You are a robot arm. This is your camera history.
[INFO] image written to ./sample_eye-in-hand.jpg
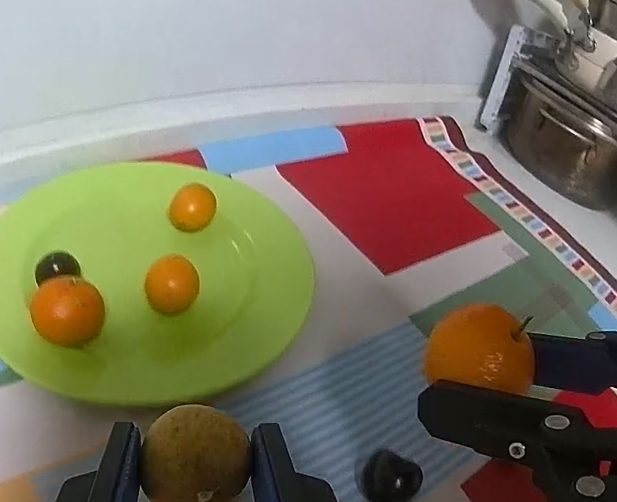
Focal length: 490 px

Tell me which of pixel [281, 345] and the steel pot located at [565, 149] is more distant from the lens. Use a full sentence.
For pixel [281, 345] versus the steel pot located at [565, 149], the deeper object is the steel pot located at [565, 149].
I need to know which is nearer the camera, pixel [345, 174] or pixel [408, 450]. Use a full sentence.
Pixel [345, 174] and pixel [408, 450] differ in depth, and the closer of them is pixel [408, 450].
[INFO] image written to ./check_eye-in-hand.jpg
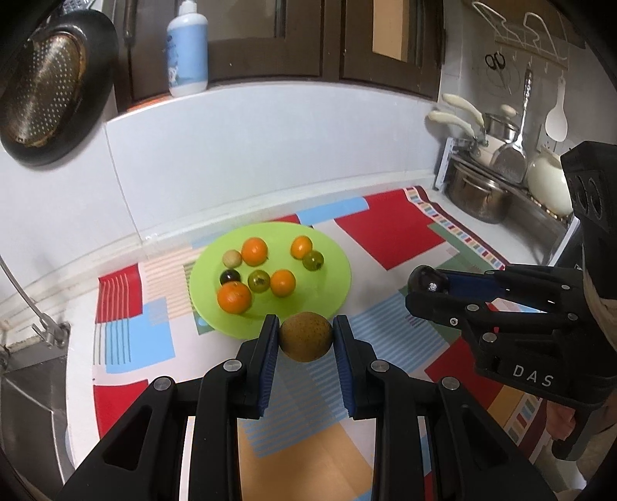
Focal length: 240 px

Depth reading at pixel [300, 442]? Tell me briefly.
Measured from the camera, pixel [300, 442] is 6.8 inches away.
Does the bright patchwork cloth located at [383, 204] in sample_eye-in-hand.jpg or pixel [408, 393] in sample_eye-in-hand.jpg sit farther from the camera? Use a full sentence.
Of the pair the bright patchwork cloth located at [383, 204] in sample_eye-in-hand.jpg and pixel [408, 393] in sample_eye-in-hand.jpg, the one farther out is the bright patchwork cloth located at [383, 204] in sample_eye-in-hand.jpg.
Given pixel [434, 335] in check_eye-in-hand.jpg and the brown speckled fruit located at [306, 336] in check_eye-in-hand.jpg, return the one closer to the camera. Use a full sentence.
Out of pixel [434, 335] in check_eye-in-hand.jpg and the brown speckled fruit located at [306, 336] in check_eye-in-hand.jpg, closest to the camera is the brown speckled fruit located at [306, 336] in check_eye-in-hand.jpg.
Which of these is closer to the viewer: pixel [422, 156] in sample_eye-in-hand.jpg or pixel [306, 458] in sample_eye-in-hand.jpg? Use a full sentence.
Of pixel [422, 156] in sample_eye-in-hand.jpg and pixel [306, 458] in sample_eye-in-hand.jpg, nearest the camera position is pixel [306, 458] in sample_eye-in-hand.jpg.
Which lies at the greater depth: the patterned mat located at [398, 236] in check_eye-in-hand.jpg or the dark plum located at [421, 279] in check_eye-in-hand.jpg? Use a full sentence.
From the camera's viewpoint, the farther of the patterned mat located at [398, 236] in check_eye-in-hand.jpg and the dark plum located at [421, 279] in check_eye-in-hand.jpg is the patterned mat.
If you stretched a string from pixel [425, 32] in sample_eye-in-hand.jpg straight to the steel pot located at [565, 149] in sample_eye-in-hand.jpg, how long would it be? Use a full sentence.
The 3D distance between pixel [425, 32] in sample_eye-in-hand.jpg and the steel pot located at [565, 149] in sample_eye-in-hand.jpg comes to 8.6 inches.
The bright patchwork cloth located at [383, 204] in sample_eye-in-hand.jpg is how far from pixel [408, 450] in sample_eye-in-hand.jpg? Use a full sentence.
The real-world distance between pixel [408, 450] in sample_eye-in-hand.jpg and the bright patchwork cloth located at [383, 204] in sample_eye-in-hand.jpg is approximately 9.2 inches.
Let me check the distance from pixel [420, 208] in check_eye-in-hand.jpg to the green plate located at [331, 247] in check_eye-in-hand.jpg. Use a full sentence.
In the real scene, pixel [420, 208] in check_eye-in-hand.jpg and the green plate located at [331, 247] in check_eye-in-hand.jpg are separated by 11.1 inches, point to point.
